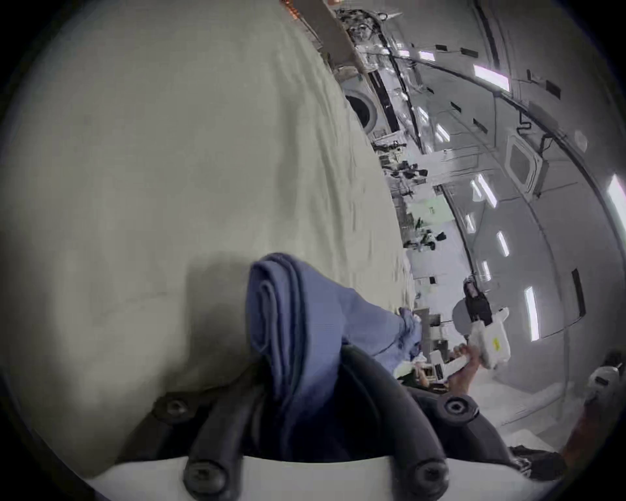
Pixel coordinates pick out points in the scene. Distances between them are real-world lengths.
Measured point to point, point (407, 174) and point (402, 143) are nine feet apart.
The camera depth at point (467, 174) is seventeen feet.
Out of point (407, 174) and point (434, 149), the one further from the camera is point (434, 149).
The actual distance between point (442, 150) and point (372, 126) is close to twenty-two feet.
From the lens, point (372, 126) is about four feet away.
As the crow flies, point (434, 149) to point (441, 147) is one foot.
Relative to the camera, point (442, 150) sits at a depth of seventeen feet.
